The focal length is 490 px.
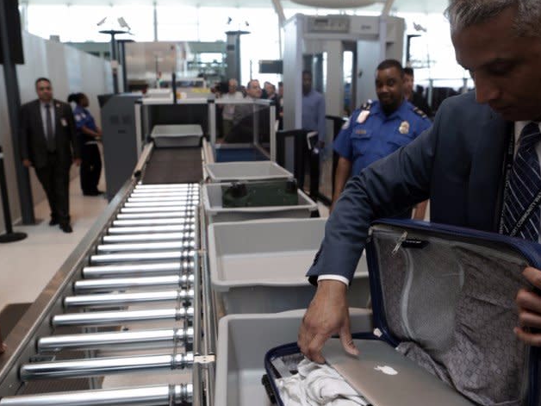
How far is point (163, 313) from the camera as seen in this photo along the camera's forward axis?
141 centimetres

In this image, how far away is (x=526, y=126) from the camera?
93 cm

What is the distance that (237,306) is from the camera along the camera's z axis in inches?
51.1

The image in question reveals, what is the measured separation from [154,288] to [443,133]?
108 centimetres

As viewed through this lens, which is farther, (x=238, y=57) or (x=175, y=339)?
(x=238, y=57)

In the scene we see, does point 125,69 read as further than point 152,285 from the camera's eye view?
Yes

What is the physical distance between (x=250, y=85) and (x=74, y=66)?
3.72 m

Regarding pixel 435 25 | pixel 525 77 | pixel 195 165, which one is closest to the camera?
pixel 525 77

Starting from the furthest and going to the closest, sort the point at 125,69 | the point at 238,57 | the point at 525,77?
1. the point at 238,57
2. the point at 125,69
3. the point at 525,77

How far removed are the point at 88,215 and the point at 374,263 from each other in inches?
245

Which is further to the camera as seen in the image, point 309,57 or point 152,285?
point 309,57

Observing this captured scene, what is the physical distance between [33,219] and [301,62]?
3867 mm

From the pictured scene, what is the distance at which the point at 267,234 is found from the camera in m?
1.82

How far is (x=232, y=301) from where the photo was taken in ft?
4.23

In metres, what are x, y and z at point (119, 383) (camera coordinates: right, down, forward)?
(-0.86, 1.03, 2.79)

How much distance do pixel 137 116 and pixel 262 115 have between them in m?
1.27

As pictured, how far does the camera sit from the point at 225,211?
6.83ft

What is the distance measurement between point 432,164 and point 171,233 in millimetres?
1302

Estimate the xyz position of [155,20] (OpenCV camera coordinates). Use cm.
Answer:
(-423, -672, 1823)

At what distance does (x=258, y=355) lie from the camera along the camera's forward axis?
1130mm

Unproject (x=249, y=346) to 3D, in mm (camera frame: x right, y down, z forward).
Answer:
(-48, 328, 1121)

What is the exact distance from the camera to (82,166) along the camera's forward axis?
25.8 ft

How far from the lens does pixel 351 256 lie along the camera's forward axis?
1.09 m
